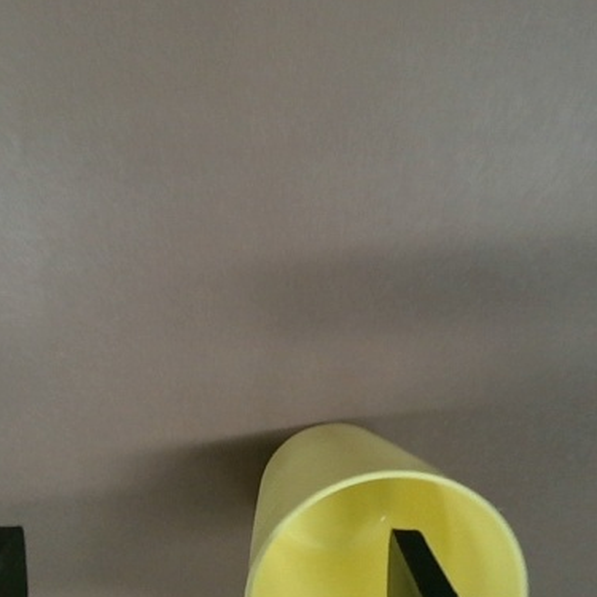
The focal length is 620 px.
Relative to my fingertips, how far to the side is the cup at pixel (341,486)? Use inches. right by 1.4
